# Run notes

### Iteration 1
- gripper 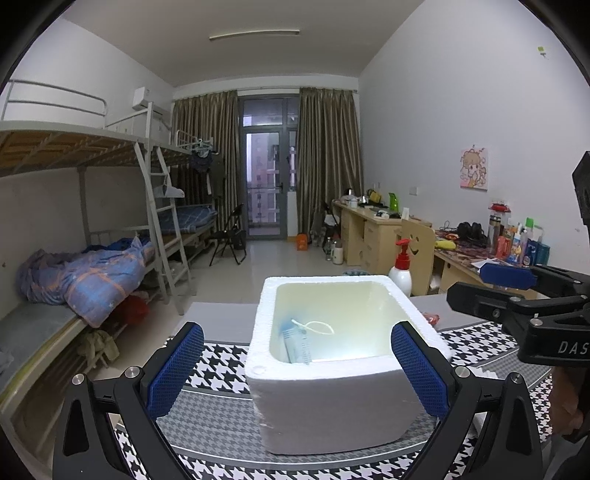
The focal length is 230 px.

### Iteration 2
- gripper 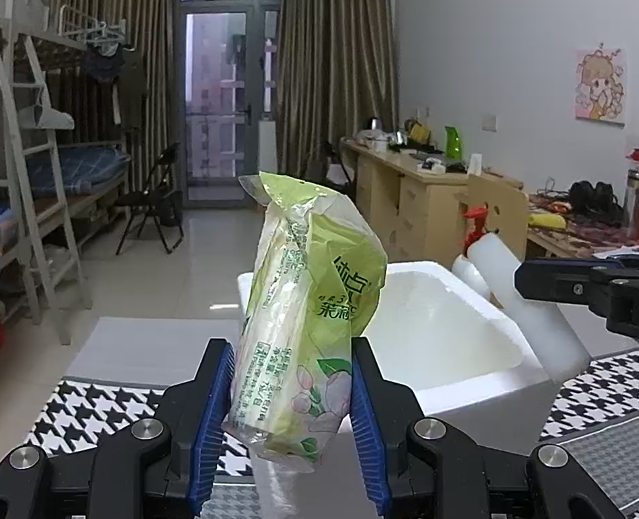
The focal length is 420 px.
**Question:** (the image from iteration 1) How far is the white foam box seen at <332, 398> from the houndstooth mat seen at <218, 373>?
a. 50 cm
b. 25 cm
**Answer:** b

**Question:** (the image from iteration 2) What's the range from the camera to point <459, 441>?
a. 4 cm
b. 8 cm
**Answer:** b

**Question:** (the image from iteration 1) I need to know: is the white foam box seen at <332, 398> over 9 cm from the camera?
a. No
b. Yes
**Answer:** b

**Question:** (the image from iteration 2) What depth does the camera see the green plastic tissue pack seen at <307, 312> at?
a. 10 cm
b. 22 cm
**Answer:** a

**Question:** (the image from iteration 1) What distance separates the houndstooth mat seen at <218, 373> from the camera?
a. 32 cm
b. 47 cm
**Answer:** a

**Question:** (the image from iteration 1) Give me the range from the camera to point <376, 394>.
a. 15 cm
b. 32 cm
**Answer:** a

